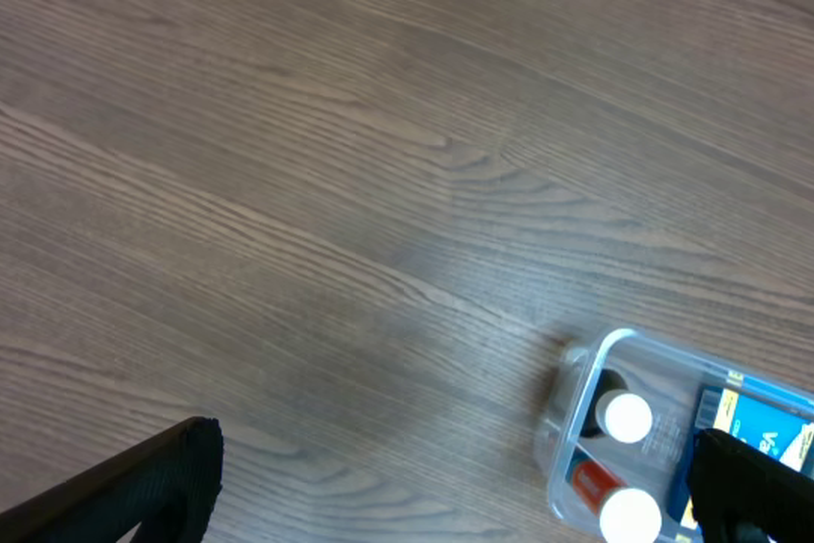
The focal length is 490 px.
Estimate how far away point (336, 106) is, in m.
0.42
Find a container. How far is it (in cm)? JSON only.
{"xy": [701, 392], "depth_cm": 42.0}
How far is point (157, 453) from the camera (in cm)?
7.6
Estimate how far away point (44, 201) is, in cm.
39.2
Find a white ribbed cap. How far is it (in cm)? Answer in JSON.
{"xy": [630, 519], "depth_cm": 26.9}
